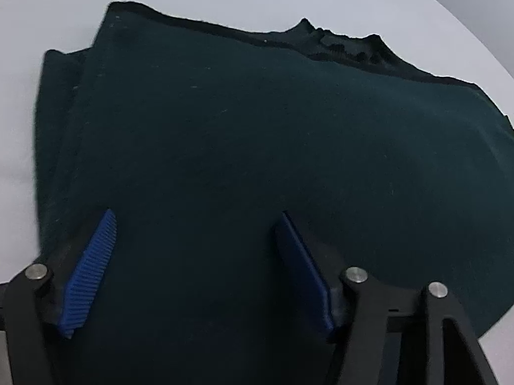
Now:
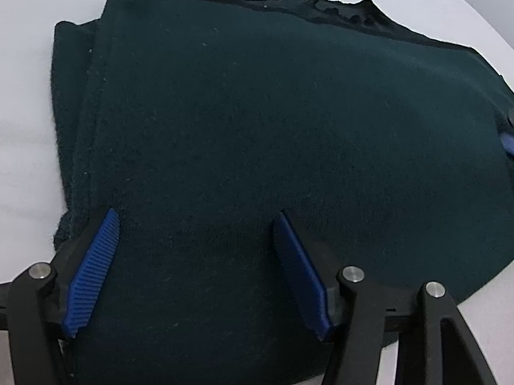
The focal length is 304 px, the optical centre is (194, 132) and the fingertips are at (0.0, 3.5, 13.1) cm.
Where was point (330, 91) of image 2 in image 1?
[323, 145]
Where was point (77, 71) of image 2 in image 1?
[60, 106]
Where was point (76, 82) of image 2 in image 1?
[58, 119]
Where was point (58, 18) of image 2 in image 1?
[48, 44]
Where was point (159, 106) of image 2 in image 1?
[136, 156]
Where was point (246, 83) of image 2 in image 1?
[232, 135]
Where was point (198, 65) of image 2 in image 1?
[183, 112]
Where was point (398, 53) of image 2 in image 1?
[400, 93]
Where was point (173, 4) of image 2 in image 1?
[167, 35]
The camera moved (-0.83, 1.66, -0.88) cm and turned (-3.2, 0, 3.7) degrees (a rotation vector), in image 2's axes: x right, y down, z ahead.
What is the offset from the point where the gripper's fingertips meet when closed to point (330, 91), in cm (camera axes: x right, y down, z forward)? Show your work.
Same point in image 1: (323, 145)
Lens distortion: too large to triangulate
Depth by eye ~ 16.5 cm
Right of the camera ~ 8.0 cm
Down from the camera ~ -2.4 cm
Offset = (right, down, depth) - fingertips = (8.0, -2.4, 16.5) - (0.0, 3.5, 13.1) = (8.0, -5.9, 3.4) cm
Would closing now pinch that exact spot? no
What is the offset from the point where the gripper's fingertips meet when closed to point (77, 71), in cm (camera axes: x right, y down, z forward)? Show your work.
Same point in image 1: (60, 106)
Lens distortion: too large to triangulate
Depth by eye ~ 16.0 cm
Right of the camera ~ -6.6 cm
Down from the camera ~ -3.5 cm
Offset = (right, down, depth) - fingertips = (-6.6, -3.5, 16.0) - (0.0, 3.5, 13.1) = (-6.6, -7.0, 2.9) cm
Would closing now pinch that exact spot? no
